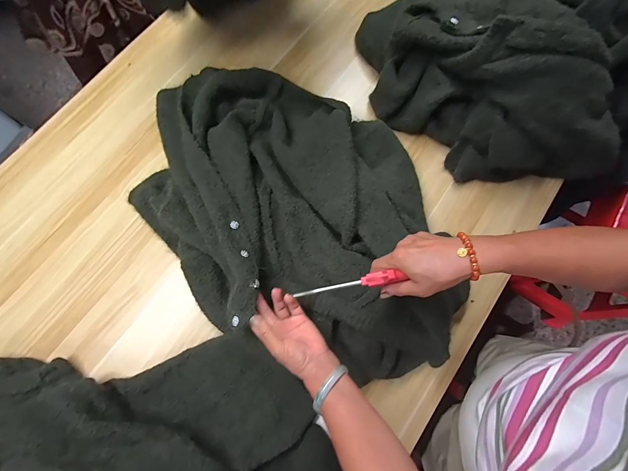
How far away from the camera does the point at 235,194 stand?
0.547m

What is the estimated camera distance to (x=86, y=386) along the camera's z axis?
482 mm

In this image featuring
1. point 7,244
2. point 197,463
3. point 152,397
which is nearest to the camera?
point 197,463

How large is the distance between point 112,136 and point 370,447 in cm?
76.9

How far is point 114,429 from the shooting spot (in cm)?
44.0

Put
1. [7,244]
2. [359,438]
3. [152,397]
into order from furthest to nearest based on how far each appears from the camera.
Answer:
[7,244] > [152,397] > [359,438]

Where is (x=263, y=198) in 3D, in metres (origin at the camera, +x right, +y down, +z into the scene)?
(-0.095, -0.069, 0.549)

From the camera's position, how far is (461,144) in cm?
60.1

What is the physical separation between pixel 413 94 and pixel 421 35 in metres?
0.098

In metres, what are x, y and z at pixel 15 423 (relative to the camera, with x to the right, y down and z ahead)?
(-0.457, 0.288, 0.445)

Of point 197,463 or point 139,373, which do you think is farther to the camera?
point 139,373

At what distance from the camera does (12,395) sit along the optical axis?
1.556 feet

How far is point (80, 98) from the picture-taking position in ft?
2.155

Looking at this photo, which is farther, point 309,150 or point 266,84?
point 266,84

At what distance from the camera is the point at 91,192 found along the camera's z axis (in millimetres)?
603

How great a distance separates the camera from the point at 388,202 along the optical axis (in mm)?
522

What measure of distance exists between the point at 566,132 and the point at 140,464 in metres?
0.873

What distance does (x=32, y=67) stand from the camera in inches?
55.33

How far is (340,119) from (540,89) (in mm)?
343

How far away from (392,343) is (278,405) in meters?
0.222

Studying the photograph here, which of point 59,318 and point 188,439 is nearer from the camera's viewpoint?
point 188,439

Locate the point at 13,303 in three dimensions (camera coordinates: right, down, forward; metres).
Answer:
(-0.560, 0.127, 0.542)

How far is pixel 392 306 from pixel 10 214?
0.757 meters
